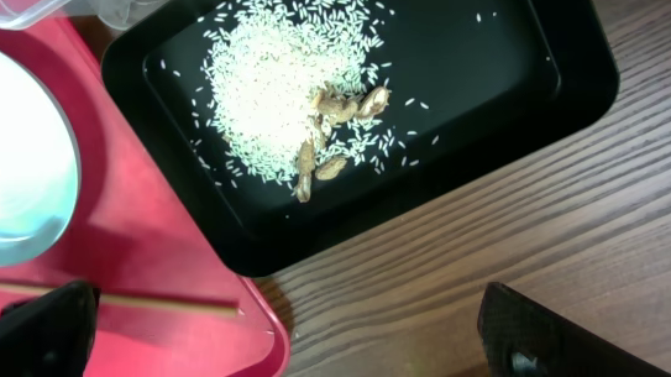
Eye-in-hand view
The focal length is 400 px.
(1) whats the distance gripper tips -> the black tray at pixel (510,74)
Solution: about 24.3 cm
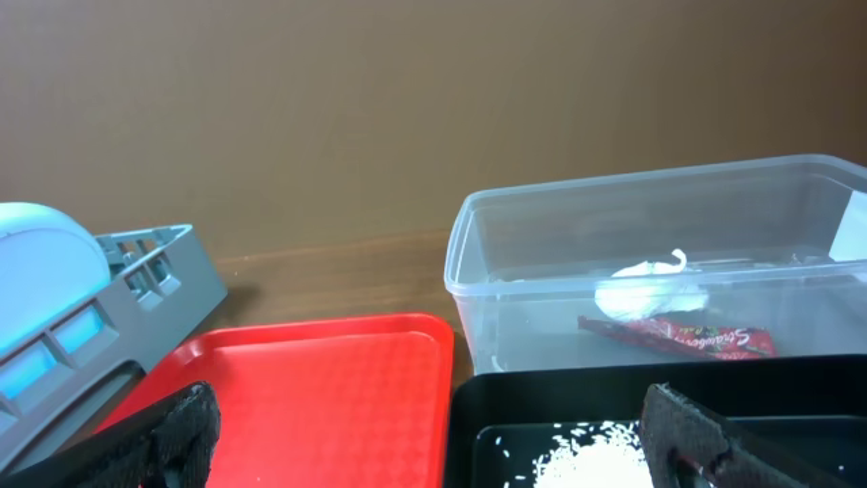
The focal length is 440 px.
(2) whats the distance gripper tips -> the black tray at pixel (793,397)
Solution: about 29.2 cm
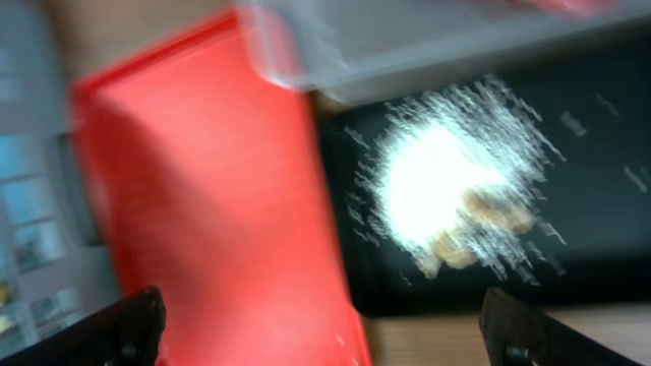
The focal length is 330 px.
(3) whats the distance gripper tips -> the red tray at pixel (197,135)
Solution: about 31.1 cm
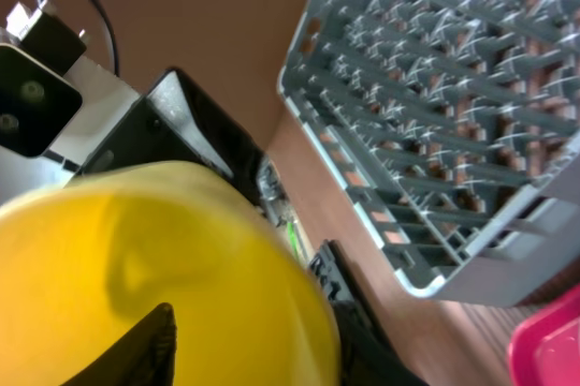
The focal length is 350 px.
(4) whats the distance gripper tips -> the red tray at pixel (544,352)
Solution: about 33.4 cm
